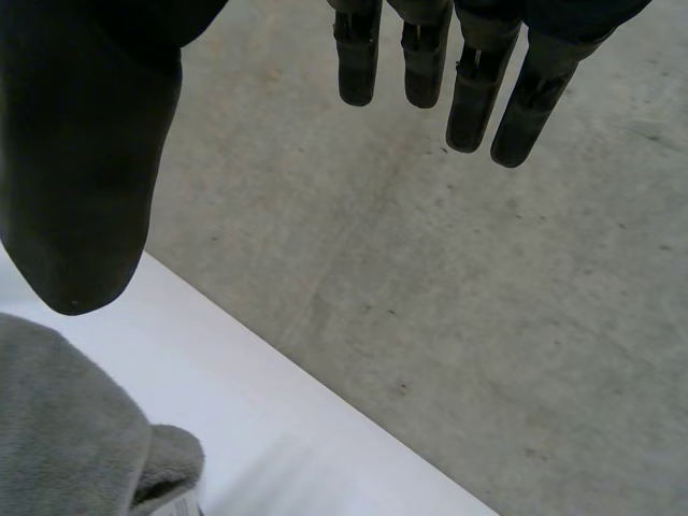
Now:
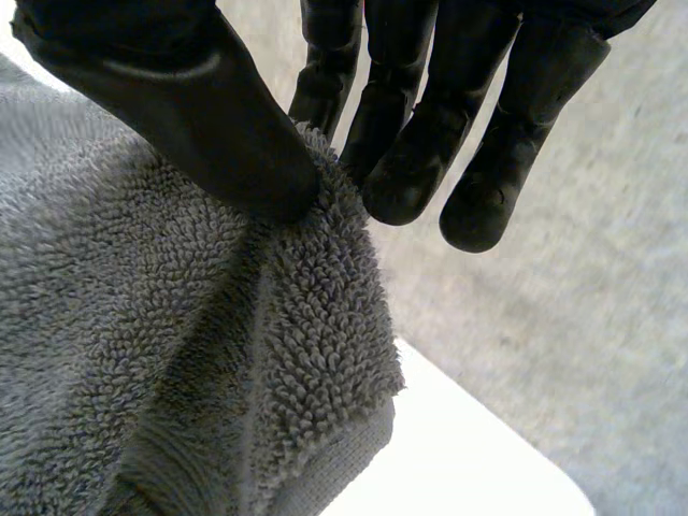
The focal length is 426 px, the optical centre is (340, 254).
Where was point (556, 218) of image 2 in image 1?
[564, 324]
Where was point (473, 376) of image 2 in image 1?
[502, 493]
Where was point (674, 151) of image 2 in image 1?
[660, 259]
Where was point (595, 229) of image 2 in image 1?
[602, 333]
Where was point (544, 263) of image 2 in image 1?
[559, 369]
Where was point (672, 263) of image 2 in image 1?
[680, 363]
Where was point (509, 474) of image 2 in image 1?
out of view
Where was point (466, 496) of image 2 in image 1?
out of view
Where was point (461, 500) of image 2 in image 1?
out of view
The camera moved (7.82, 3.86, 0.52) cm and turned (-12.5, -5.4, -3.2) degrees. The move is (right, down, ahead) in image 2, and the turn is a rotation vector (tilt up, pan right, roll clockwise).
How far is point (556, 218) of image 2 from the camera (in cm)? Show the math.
Match in image 1: (564, 324)
Lens distortion: small
Without the rotation = (564, 324) rotated by (12.5, 5.4, 3.2) degrees = (612, 246)
Parallax in x = 612 − 556 = 56 px
Pixels from centre = 612 − 340 = 272 px
Depth = (focal length × move right − pixels from centre × move ahead) / parallax = (426 × 7.82 − 272 × 0.52) / 56 = (3331.32 − 141.44) / 56 = 3189.88 / 56 = 57.0 cm
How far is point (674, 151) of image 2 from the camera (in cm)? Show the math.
Match in image 1: (660, 259)
Lens distortion: small
Without the rotation = (660, 259) rotated by (12.5, 5.4, 3.2) degrees = (736, 182)
Parallax in x = 736 − 674 = 62 px
Pixels from centre = 736 − 340 = 396 px
Depth = (focal length × move right − pixels from centre × move ahead) / parallax = (426 × 7.82 − 396 × 0.52) / 62 = (3331.32 − 205.92) / 62 = 3125.4 / 62 = 50.4 cm
